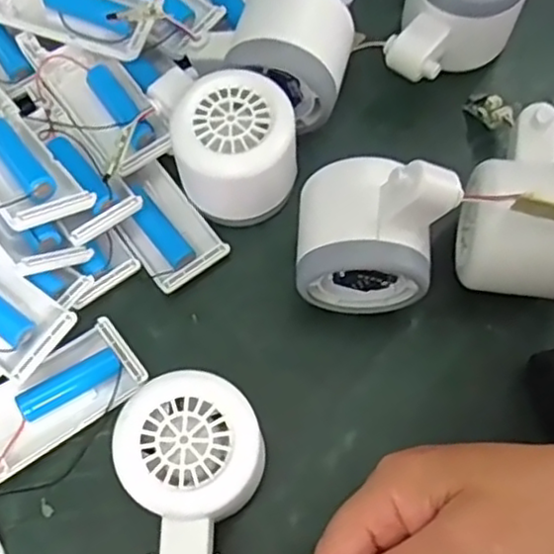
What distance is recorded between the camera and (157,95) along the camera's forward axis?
338 millimetres

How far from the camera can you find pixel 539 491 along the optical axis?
0.722 ft

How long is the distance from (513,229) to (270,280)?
116 millimetres

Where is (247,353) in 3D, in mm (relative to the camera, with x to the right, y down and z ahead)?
(-14, 38, 325)

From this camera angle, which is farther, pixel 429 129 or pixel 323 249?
pixel 429 129

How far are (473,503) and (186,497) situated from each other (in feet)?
0.34

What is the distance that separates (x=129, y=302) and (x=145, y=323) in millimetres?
14

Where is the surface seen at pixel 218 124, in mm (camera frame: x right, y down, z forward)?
(-27, -69, 311)

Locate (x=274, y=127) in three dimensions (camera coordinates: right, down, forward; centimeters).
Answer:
(-0.1, -6.8, 31.3)

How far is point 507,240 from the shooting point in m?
0.29

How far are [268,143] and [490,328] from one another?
136mm

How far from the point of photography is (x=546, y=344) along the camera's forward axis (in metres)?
0.32

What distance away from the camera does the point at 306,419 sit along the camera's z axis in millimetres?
311

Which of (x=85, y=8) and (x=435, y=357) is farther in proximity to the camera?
(x=85, y=8)

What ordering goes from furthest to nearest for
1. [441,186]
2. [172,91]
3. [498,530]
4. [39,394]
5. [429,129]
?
[429,129] > [172,91] > [39,394] > [441,186] > [498,530]

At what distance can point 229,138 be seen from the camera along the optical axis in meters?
0.31

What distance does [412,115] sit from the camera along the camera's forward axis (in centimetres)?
37.3

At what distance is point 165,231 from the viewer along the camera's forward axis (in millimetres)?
333

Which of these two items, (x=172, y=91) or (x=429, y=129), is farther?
(x=429, y=129)

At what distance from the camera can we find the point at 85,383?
310 millimetres

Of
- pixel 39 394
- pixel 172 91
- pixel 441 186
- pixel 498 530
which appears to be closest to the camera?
pixel 498 530

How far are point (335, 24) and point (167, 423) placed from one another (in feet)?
0.71

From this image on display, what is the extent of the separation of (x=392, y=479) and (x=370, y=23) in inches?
11.29
